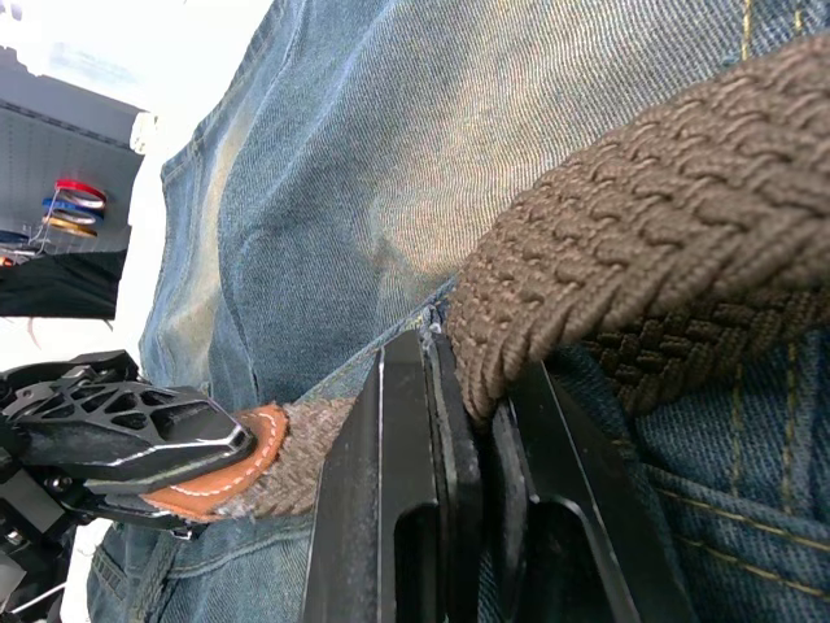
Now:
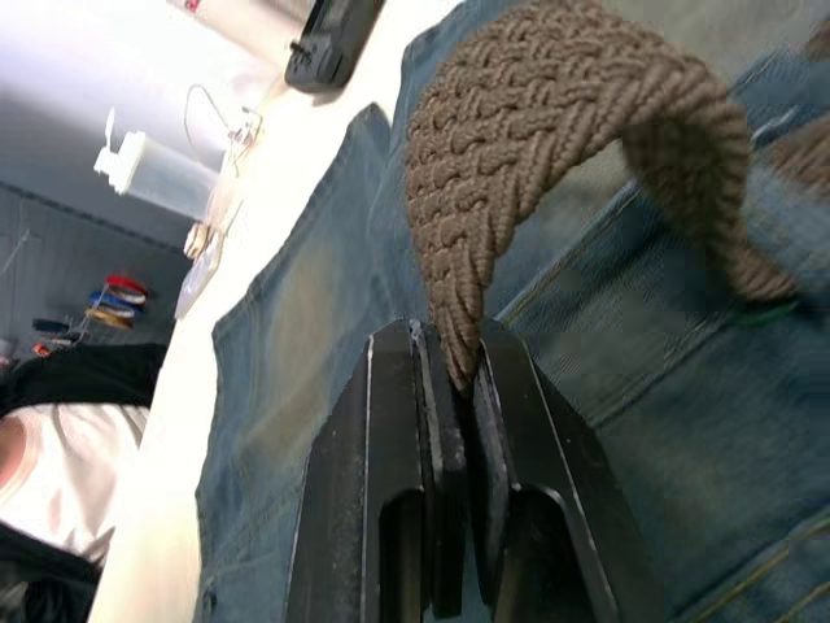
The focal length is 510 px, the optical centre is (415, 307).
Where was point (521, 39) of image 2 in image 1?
moved
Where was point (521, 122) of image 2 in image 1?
moved
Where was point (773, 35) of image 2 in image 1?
out of view
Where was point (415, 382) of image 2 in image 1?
on the gripper
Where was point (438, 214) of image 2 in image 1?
moved
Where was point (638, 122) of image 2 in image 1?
on the gripper
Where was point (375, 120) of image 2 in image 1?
out of view
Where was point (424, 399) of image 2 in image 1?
on the gripper
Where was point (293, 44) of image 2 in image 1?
out of view
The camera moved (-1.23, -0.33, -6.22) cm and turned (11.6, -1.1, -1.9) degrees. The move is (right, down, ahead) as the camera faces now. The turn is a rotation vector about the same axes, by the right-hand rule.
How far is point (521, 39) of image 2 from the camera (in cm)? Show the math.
Same point in image 1: it moved, so can't triangulate
Depth by eye ≈ 7.2 cm
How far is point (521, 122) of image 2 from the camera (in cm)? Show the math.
Same point in image 1: it moved, so can't triangulate
Depth by eye ≈ 6.9 cm
